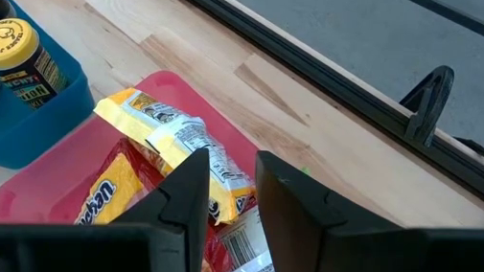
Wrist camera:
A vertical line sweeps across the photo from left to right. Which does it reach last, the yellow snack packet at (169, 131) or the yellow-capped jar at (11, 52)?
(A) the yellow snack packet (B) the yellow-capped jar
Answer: (A)
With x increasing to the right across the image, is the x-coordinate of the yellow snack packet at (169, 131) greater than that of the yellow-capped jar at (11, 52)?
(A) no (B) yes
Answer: (B)
